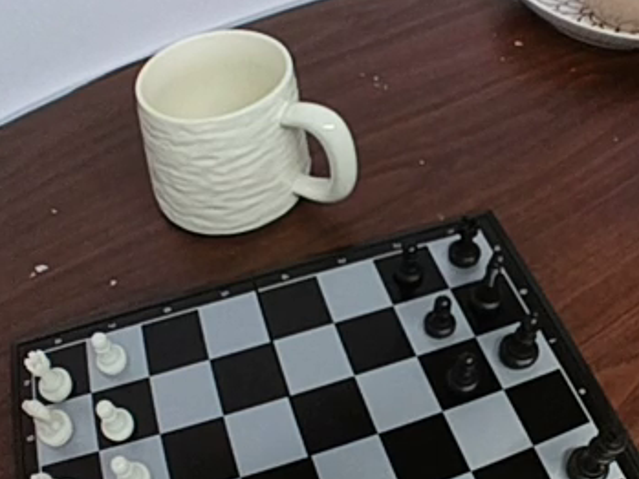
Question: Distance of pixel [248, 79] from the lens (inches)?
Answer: 14.4 in.

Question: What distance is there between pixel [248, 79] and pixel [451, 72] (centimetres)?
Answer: 18.2 cm.

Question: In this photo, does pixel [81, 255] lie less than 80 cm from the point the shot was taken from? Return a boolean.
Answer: True

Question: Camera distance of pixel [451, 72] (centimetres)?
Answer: 46.7 cm.

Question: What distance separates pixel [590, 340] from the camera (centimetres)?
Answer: 30.4 cm.

